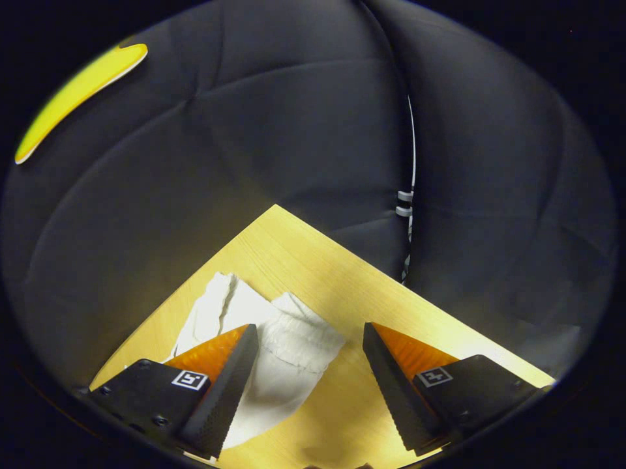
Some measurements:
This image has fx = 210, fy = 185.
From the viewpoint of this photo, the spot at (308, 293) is 21 cm away.
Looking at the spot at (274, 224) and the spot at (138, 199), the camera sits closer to the spot at (138, 199).
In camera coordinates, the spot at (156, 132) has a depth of 14 cm.
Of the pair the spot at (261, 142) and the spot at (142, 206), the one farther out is the spot at (261, 142).
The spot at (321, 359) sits 15 cm from the camera.
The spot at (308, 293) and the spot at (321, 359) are 8 cm apart.
